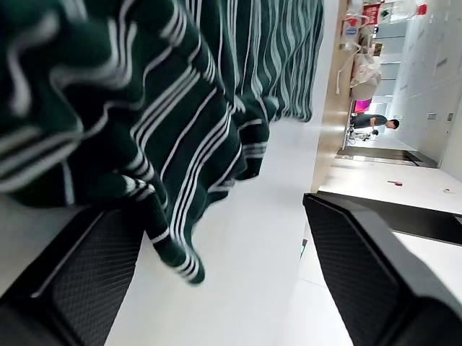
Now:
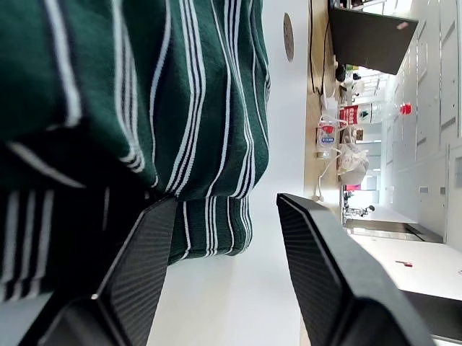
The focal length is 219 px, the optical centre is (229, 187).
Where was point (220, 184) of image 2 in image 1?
moved
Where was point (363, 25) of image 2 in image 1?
out of view
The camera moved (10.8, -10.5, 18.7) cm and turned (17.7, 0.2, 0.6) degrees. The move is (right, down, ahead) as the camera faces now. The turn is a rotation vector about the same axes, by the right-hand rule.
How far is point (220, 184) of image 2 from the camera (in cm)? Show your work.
Same point in image 1: it moved, so can't triangulate
Depth by eye ≈ 11.3 cm
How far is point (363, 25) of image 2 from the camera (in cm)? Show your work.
Same point in image 1: out of view, so can't triangulate
Depth by eye ≈ 65.9 cm
